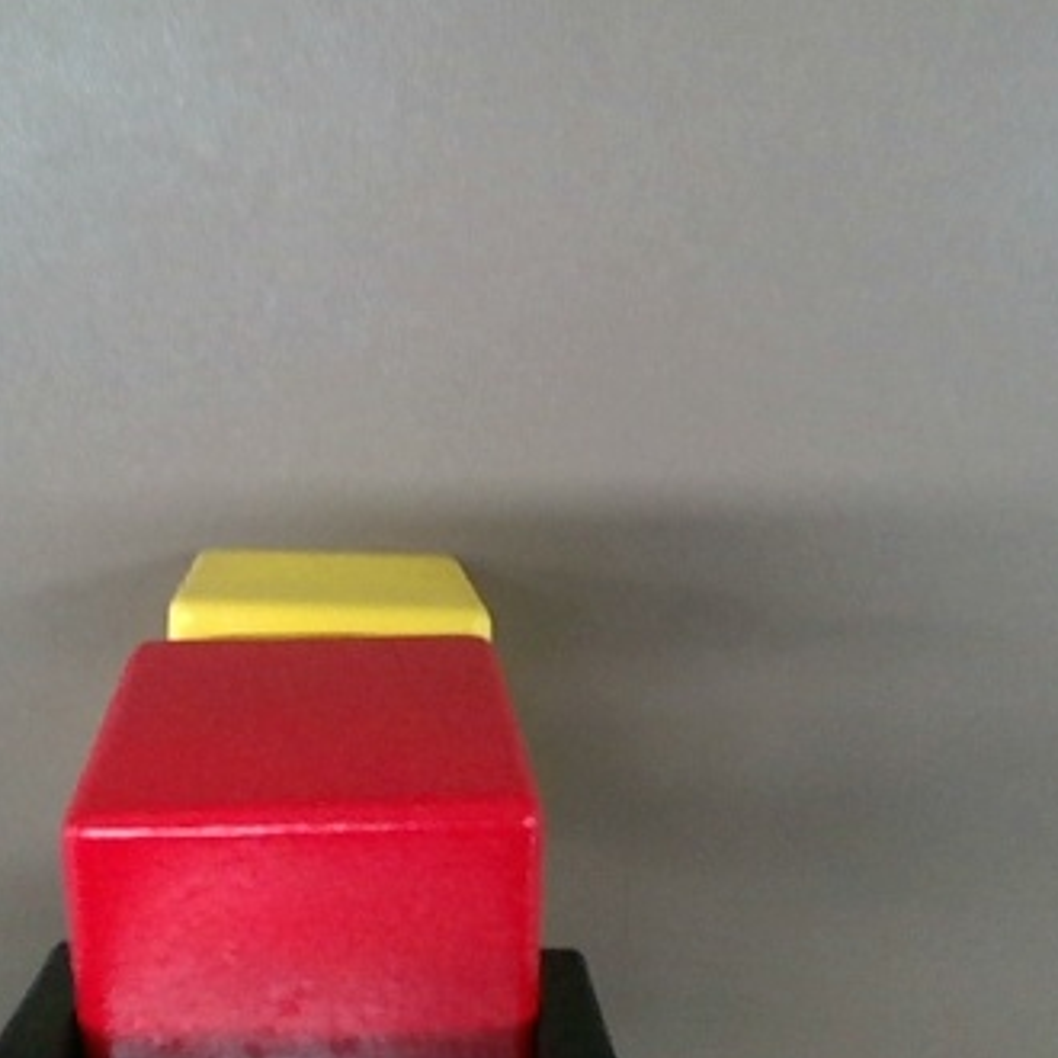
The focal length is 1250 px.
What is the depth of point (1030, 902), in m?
0.258
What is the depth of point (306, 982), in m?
0.130
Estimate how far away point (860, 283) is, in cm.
23.1
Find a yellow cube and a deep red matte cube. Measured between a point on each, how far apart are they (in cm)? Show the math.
Yellow cube: pixel (238, 591), depth ≈ 20.4 cm
Deep red matte cube: pixel (302, 825), depth ≈ 12.7 cm
Gap in the image plane ≈ 2.6 cm
Depth gap = 20.4 - 12.7 = 7.7 cm
Straight-line distance = √(gap in the image plane² + depth gap²) = √(2.6² + 7.7²) = 8.1 cm
